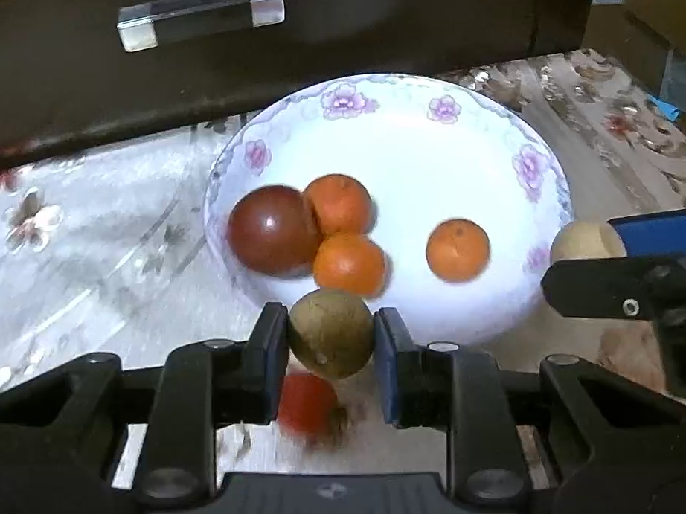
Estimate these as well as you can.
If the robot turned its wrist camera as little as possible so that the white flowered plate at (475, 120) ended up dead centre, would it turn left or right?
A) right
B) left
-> A
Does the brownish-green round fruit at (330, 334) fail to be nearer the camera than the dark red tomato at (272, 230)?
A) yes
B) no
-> B
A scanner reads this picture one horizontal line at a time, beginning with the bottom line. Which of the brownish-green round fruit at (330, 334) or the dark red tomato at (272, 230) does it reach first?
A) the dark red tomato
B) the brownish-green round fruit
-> B
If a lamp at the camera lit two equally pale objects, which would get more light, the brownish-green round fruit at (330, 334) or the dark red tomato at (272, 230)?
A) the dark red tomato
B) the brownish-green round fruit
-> B
